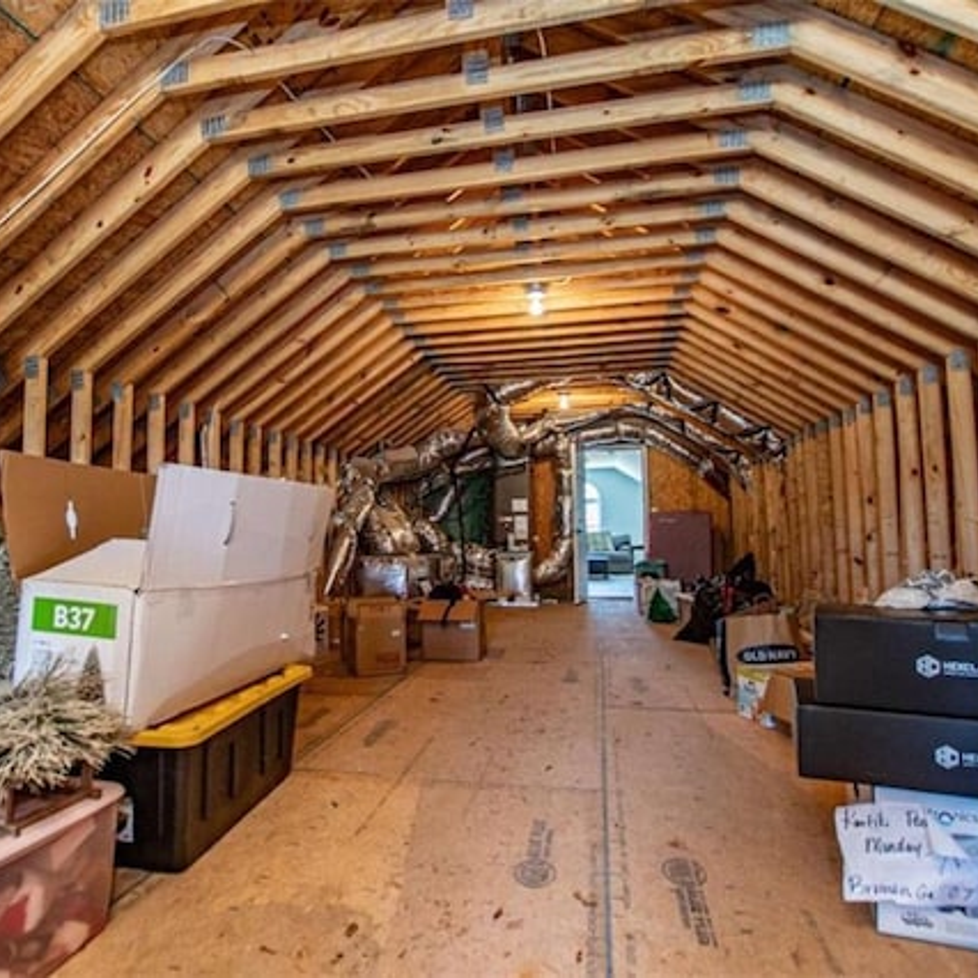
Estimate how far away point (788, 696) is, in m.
3.206
